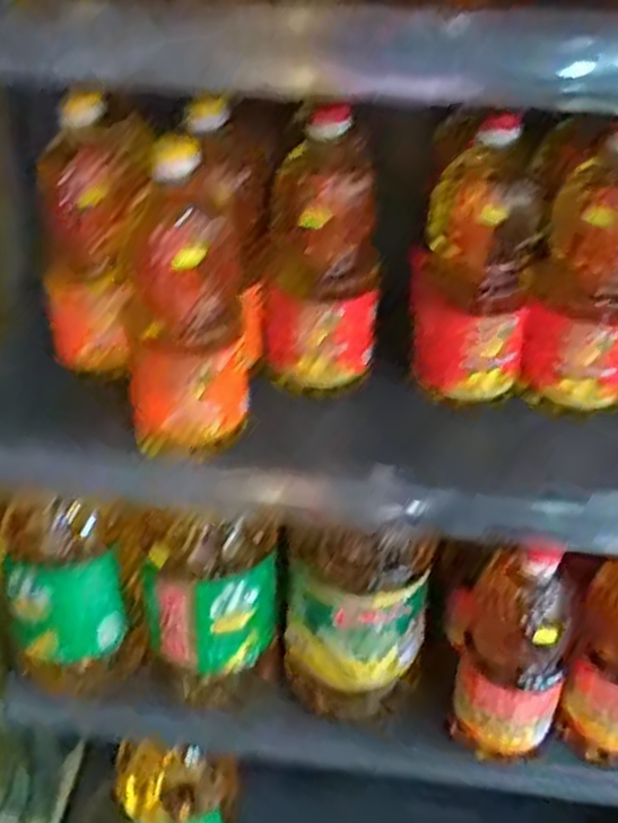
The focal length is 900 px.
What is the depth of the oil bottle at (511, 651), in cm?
94.3
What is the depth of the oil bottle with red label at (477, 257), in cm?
83.9
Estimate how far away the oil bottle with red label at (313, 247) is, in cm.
84.3
